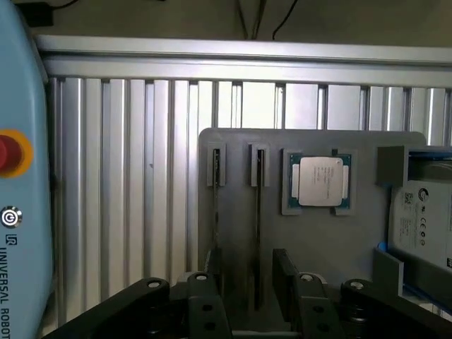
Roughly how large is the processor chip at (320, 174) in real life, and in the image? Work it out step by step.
True size ≈ 4.2 cm
Edges: (320, 157), (320, 205)
Apparent size = 205 − 157 = 48 px
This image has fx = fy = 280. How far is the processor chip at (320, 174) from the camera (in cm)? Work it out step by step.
Distance from the camera = focal length × true size / apparent size = 280 × 4.2 / 48 = 24.5 cm
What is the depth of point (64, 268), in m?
0.257
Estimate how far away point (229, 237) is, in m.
0.251
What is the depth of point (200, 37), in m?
1.072
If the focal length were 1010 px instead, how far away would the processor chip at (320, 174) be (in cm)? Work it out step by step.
Distance from the camera = focal length × true size / apparent size = 1010 × 4.2 / 48 = 88.4 cm
